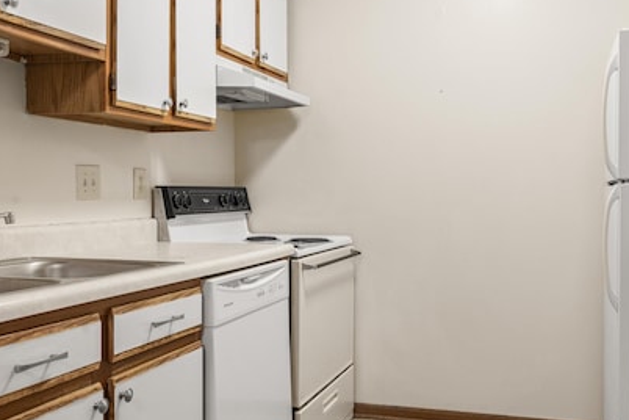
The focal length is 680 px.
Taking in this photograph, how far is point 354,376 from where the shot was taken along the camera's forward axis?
11.3 ft

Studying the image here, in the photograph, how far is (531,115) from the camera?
10.3 feet

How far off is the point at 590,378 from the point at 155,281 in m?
2.22

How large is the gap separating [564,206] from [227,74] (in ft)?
5.36

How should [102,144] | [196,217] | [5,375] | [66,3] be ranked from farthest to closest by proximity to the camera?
[196,217]
[102,144]
[66,3]
[5,375]

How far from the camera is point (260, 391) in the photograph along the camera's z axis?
2.36m

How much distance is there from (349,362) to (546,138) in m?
1.43

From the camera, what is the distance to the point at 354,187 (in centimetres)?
342

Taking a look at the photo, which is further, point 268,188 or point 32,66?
point 268,188

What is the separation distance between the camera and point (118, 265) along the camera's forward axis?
207 cm

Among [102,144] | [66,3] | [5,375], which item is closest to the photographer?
[5,375]

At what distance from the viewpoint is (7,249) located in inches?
82.1

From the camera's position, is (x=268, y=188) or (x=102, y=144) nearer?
(x=102, y=144)

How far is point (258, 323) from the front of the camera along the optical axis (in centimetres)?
237

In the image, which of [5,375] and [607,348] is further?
[607,348]

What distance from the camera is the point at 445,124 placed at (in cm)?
327

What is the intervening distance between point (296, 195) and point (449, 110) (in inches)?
35.3

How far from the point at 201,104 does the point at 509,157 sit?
4.83 feet

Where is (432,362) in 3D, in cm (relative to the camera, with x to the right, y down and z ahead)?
(58, 75, 333)

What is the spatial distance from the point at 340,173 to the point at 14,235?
1714 mm

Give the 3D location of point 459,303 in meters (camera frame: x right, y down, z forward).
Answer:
(0.70, 0.45, 3.27)

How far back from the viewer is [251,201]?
361 centimetres

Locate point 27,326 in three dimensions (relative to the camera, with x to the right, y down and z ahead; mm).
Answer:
(-573, 232, 1395)
